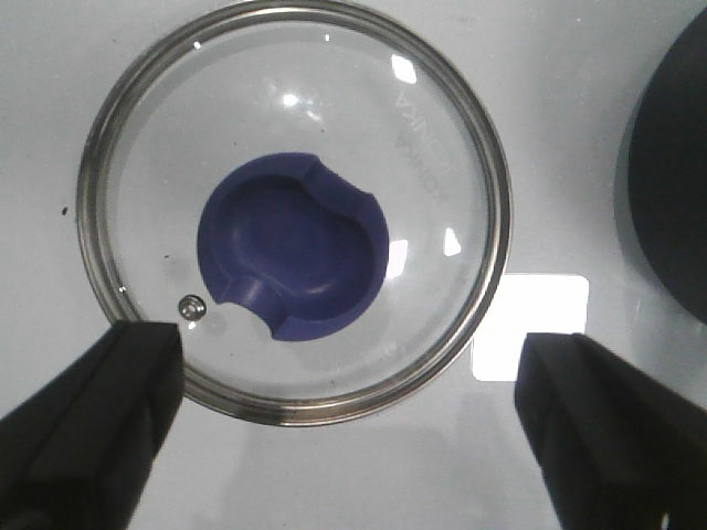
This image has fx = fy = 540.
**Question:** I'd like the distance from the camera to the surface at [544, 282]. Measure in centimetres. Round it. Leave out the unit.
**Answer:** 25

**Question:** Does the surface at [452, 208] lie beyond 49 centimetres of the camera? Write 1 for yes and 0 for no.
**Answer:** 0

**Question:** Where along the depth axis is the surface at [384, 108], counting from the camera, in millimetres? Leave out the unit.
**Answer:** 227

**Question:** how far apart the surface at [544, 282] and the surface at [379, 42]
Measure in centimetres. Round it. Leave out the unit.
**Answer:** 13

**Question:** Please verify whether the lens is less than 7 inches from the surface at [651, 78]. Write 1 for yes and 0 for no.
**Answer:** 0

